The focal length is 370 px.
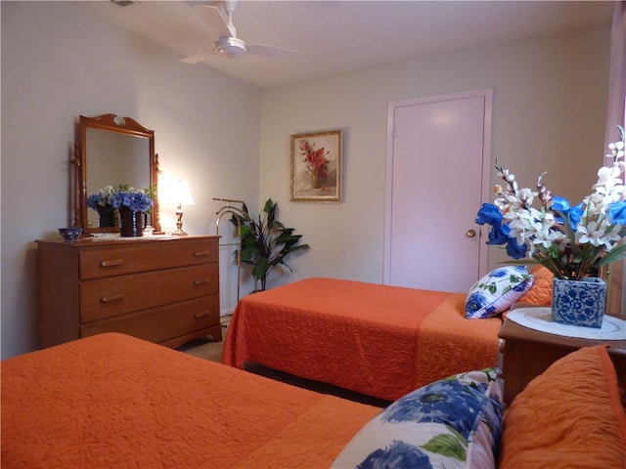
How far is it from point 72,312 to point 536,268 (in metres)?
2.95

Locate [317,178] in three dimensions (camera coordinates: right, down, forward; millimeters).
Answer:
(50, -636, 4176)

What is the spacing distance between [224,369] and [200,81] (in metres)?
3.32

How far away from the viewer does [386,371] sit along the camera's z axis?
2.00 m

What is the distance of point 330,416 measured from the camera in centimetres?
96

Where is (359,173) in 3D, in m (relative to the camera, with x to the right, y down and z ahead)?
(0.49, -0.65, 3.93)

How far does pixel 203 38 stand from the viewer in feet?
10.5

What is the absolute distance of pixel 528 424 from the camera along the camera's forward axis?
609 mm

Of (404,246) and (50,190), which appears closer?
(50,190)

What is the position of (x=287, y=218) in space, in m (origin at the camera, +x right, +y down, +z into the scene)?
(-0.31, -0.19, 4.43)

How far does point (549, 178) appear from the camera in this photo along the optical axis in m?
3.12

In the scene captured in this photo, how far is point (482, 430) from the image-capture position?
624mm

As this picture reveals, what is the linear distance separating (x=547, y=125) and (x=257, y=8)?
251cm

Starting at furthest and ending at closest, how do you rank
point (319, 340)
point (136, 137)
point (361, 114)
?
point (361, 114), point (136, 137), point (319, 340)

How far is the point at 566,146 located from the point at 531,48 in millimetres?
886

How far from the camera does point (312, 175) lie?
420 centimetres

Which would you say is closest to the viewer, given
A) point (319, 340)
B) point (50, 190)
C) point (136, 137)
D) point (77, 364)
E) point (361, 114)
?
point (77, 364)

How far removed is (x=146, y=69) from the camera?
3.24 meters

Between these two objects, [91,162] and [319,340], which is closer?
[319,340]

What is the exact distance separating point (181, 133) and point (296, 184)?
137cm

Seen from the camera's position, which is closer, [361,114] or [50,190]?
[50,190]

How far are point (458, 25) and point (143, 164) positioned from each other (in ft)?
9.34

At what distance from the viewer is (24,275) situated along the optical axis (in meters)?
2.55
